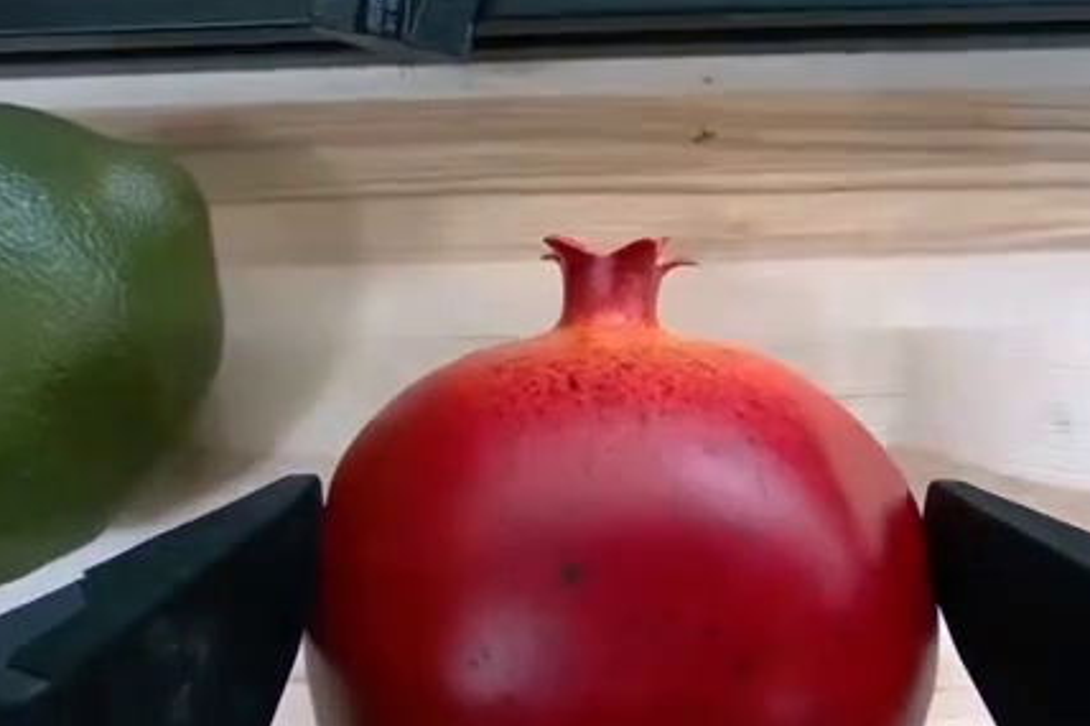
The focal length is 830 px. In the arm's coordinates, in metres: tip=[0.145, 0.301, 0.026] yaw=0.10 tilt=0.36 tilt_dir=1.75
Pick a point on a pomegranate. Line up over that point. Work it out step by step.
Pomegranate: pixel (625, 615)
Where the gripper would land: (641, 520)
Offset right in the image ≈ -0.003 m
Offset up in the image ≈ -0.005 m
Image right, in the arm's axes = (cos(yaw), sin(yaw)) = (cos(0.10), sin(0.10)) = (0.995, 0.100)
Image up, in the arm's axes = (-sin(yaw), cos(yaw)) = (-0.100, 0.995)
Move = offset right × image right + offset up × image up = -0.003 × (0.995, 0.100) + (-0.005) × (-0.100, 0.995) = (-0.002, -0.005) m
Target = tip + move = (0.145, 0.301) + (-0.002, -0.005) = (0.143, 0.296) m
Distance to move = √((-0.002)² + (-0.005)²) = 0.005 m
Lined up before moving (within 0.02 m)? 0.005 < 0.02, so yes
